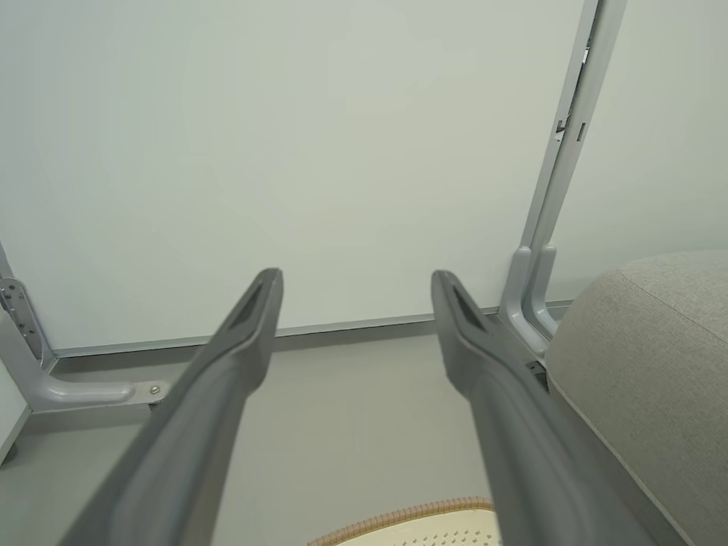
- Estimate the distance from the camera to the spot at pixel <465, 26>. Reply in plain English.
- From the viewpoint of this photo, the spot at pixel <465, 26> is 56.2 cm away.
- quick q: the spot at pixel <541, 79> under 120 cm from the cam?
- Yep
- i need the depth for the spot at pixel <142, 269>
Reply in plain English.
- Measured from the camera, the spot at pixel <142, 269> is 61.9 cm away.
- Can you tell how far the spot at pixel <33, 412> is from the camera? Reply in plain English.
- From the look of it, the spot at pixel <33, 412> is 54.7 cm from the camera.
